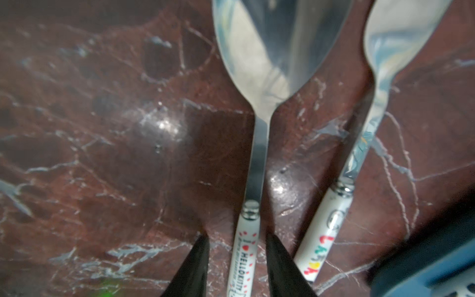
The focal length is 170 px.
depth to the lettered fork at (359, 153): 0.07 meters
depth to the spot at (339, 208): 0.07 meters
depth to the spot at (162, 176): 0.07 meters
